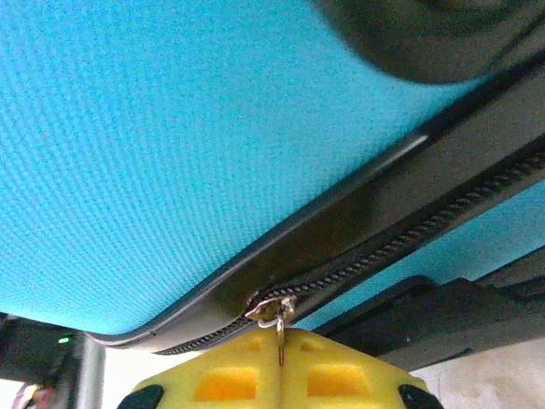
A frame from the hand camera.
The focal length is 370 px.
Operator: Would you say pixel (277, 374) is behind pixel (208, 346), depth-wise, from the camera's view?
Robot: no
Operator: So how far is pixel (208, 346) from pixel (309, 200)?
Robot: 5.3 cm
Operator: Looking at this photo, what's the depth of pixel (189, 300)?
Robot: 8.1 cm
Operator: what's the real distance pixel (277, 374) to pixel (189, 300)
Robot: 2.6 cm
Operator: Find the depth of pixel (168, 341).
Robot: 9.1 cm
